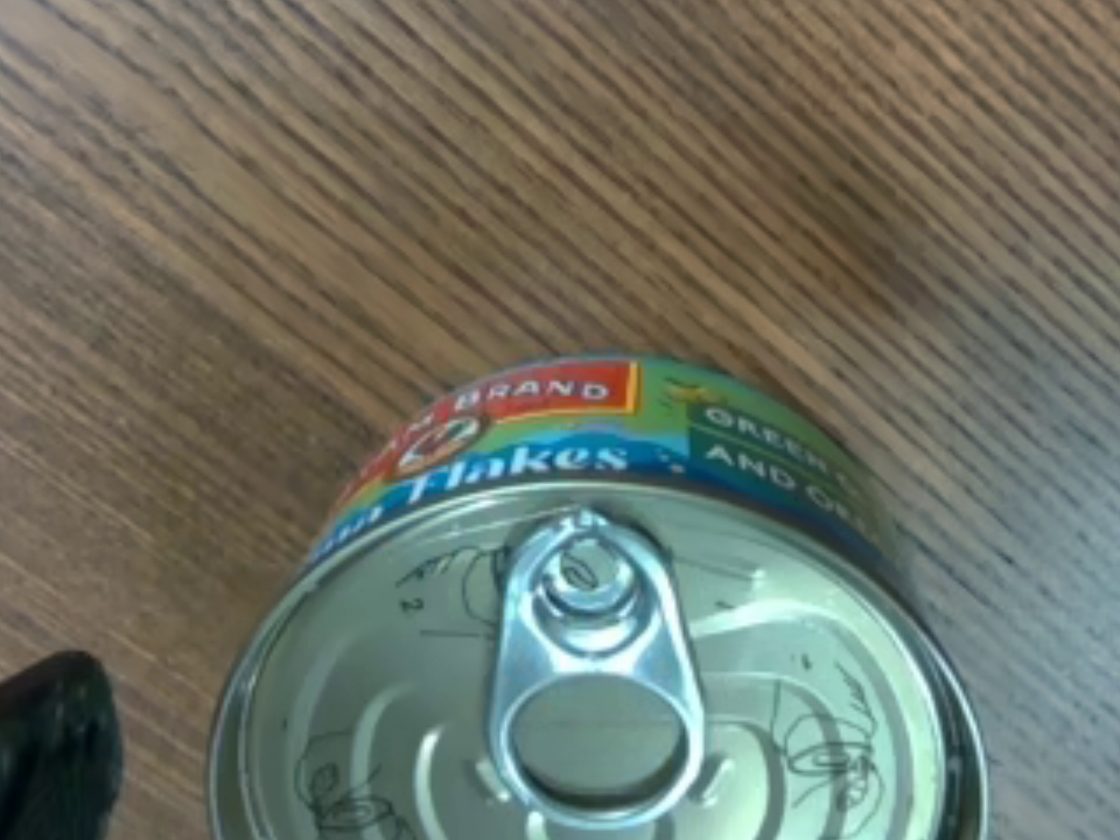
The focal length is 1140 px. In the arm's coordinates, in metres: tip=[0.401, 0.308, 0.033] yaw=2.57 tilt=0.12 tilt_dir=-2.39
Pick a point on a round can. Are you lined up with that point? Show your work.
Round can: at (596, 712)
Spot straight below the gripper: (656, 647)
Gap right in the picture ≈ -0.005 m
Gap up in the picture ≈ -0.008 m
Picture right, in the arm's axes = (cos(yaw), sin(yaw)) = (cos(2.57), sin(2.57)) = (-0.841, 0.541)
Picture up, in the arm's axes = (-sin(yaw), cos(yaw)) = (-0.541, -0.841)
Move = gap right * picture right + gap up * picture up = -0.005 * (-0.841, 0.541) + (-0.008) * (-0.541, -0.841) = (0.009, 0.004) m
Goal = tip + move = (0.401, 0.308) + (0.009, 0.004) = (0.410, 0.312) m
Length of the move = sqrt(0.009^2 + 0.004^2) = 0.010 m
Lined up (within 0.02 m)? 0.010 < 0.02, so yes
